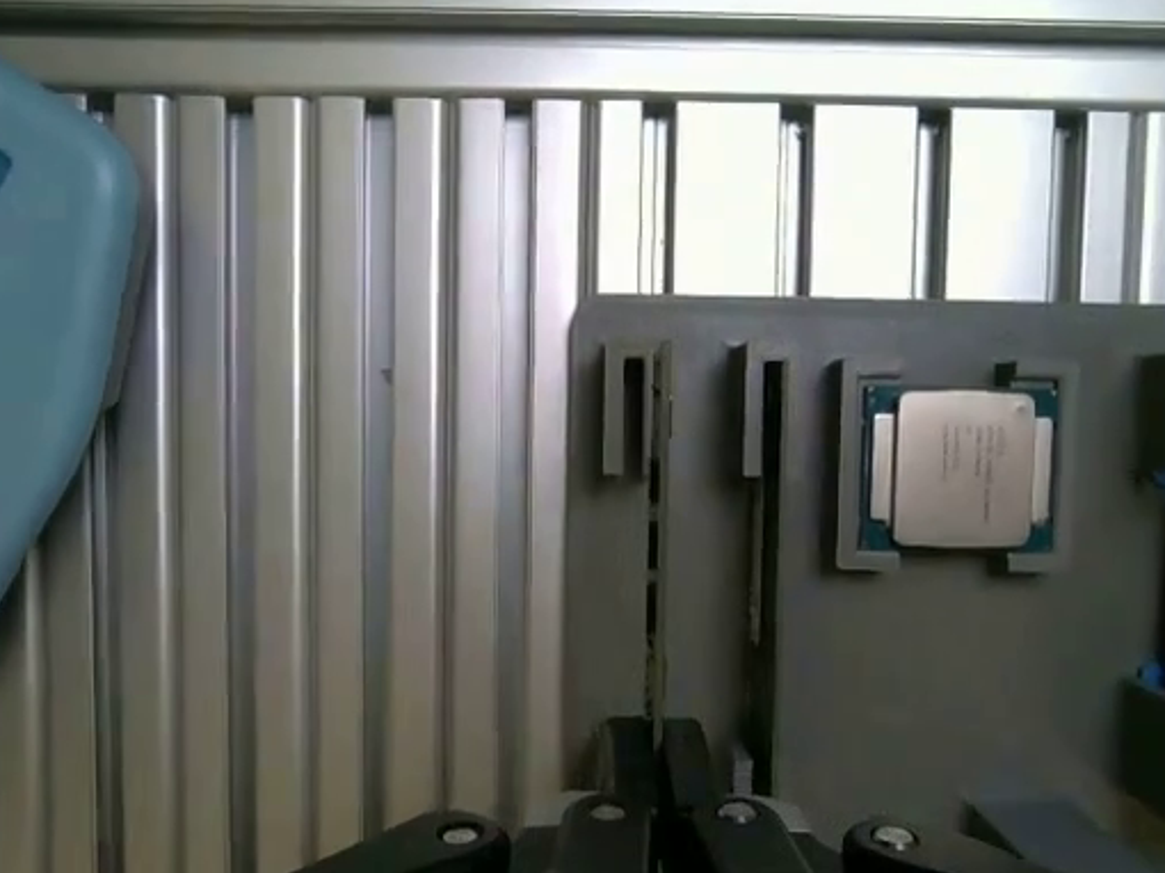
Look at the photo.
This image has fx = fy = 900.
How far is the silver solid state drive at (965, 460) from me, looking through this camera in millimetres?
240 mm
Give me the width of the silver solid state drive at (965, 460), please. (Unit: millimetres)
38 mm
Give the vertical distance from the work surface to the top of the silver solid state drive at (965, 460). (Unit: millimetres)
18 mm
